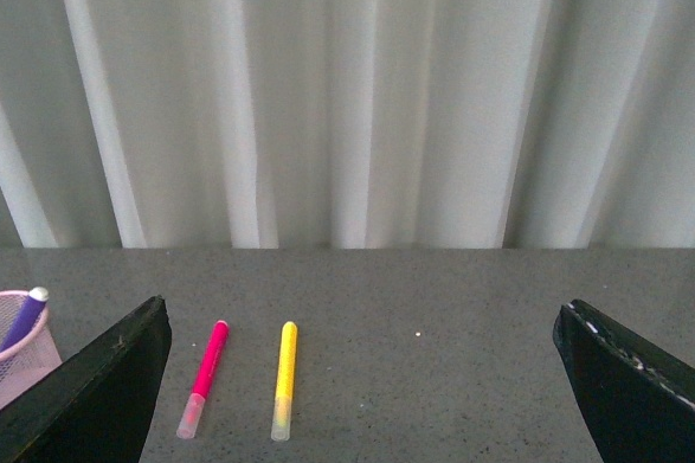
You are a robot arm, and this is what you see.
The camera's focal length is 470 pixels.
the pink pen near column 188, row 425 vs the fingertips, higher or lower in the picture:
Lower
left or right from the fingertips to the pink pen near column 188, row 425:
Left
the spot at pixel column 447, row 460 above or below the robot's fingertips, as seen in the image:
Below
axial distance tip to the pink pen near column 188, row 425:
18 centimetres
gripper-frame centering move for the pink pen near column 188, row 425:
Left 12 centimetres / down 29 centimetres
